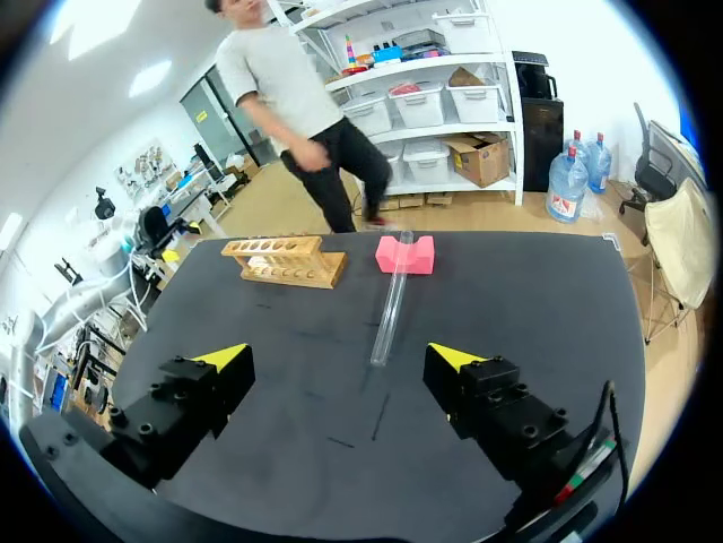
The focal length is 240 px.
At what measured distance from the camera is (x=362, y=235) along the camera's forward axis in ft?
1.48

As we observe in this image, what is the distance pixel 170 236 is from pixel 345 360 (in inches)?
20.06

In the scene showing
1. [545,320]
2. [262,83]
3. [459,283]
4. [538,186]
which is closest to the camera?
[545,320]

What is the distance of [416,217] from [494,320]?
1415mm

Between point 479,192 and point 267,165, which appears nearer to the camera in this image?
point 479,192

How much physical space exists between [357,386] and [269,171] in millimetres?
4038

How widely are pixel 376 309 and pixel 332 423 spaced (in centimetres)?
16.7

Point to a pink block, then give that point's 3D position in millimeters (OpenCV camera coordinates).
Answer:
(424, 257), at (106, -8, 314)

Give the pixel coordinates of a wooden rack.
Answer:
(284, 260)

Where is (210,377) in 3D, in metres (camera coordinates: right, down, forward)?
(-0.048, 0.040, 0.068)

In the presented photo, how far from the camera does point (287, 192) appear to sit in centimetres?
270.5

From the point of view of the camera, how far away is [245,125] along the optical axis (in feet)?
11.49

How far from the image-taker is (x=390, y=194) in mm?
1635

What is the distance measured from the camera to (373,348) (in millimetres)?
288

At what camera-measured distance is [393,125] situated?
4.305 feet

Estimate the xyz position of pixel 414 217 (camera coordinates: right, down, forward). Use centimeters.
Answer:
(46.8, -31.6, 158.6)

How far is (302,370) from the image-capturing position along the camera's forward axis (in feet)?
1.00

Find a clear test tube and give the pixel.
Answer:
(390, 316)

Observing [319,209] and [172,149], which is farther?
[172,149]

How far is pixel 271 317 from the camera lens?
39.3 centimetres
